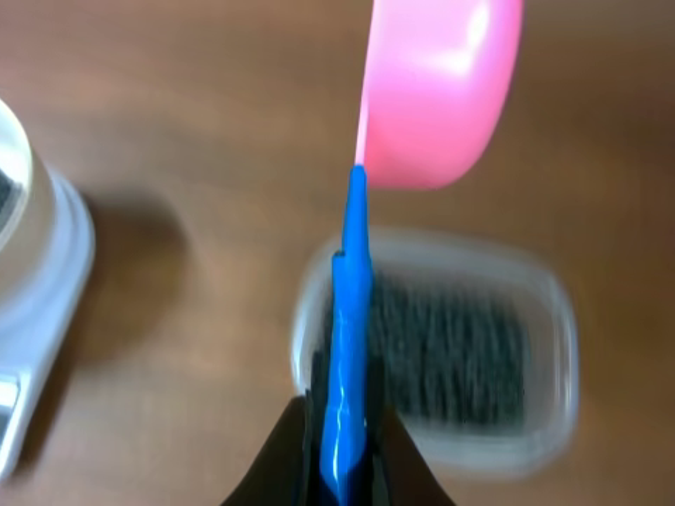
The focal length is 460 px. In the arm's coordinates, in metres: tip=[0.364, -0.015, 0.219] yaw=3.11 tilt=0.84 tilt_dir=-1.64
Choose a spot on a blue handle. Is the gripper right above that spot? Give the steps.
Blue handle: pixel (342, 449)
Where the gripper would land: (341, 419)
Offset right in the picture: about -0.001 m
Offset up in the picture: about -0.006 m
Picture right, in the arm's axes = (cos(yaw), sin(yaw)) = (cos(3.11), sin(3.11)) = (-1.000, 0.032)
Picture up, in the arm's axes = (-sin(yaw), cos(yaw)) = (-0.032, -1.000)
Move = offset right * picture right + offset up * picture up = -0.001 * (-1.000, 0.032) + (-0.006) * (-0.032, -1.000) = (0.001, 0.006) m
New position = tip + move = (0.364, -0.015) + (0.001, 0.006) = (0.365, -0.009) m
Distance to move = sqrt(0.001^2 + 0.006^2) = 0.006 m
Lined up (within 0.02 m)? 0.006 < 0.02, so yes
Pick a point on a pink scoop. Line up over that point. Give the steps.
Pink scoop: pixel (442, 41)
Where the gripper would land: (341, 419)
Offset right in the picture: about 0.024 m
Offset up in the picture: about 0.090 m
Picture right, in the arm's axes = (cos(yaw), sin(yaw)) = (cos(3.11), sin(3.11)) = (-1.000, 0.032)
Picture up, in the arm's axes = (-sin(yaw), cos(yaw)) = (-0.032, -1.000)
Move = offset right * picture right + offset up * picture up = 0.024 * (-1.000, 0.032) + 0.090 * (-0.032, -1.000) = (-0.027, -0.089) m
New position = tip + move = (0.364, -0.015) + (-0.027, -0.089) = (0.337, -0.104) m
Distance to move = sqrt((-0.027)^2 + (-0.089)^2) = 0.093 m
Lined up to begin with (within 0.02 m)? 0.093 >= 0.02, so no
